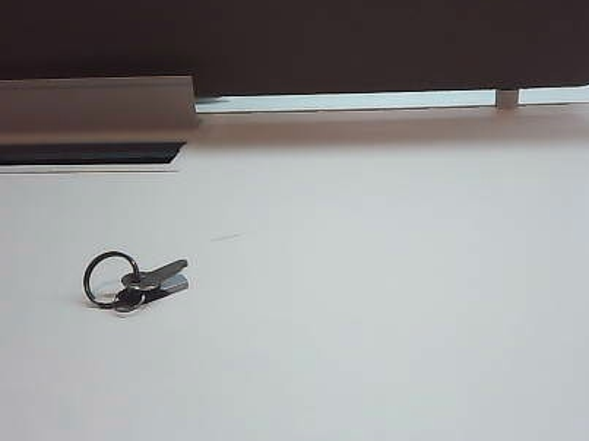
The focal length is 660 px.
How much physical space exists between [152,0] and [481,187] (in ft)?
1.238

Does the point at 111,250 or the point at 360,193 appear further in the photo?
the point at 360,193

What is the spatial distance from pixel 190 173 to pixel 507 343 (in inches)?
13.67

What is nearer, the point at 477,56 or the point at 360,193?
the point at 360,193

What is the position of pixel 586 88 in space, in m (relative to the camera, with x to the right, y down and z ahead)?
(0.325, -0.147, 0.724)

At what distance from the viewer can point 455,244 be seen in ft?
1.492

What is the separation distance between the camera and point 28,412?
0.348 meters

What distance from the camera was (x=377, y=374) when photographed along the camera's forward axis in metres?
0.344

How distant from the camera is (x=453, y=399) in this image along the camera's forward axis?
322mm

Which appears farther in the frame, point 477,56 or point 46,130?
point 46,130

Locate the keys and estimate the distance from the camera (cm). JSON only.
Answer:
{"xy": [130, 284], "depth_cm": 42.8}

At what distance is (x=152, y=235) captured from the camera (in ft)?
1.664

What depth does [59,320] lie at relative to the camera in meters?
0.419

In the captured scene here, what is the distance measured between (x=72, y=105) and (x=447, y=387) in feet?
1.738

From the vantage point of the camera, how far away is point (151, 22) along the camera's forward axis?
27.20 inches

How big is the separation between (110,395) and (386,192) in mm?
277

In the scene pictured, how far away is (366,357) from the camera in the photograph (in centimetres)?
35.7

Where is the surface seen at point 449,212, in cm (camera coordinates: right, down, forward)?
(11.8, -0.6, 49.7)
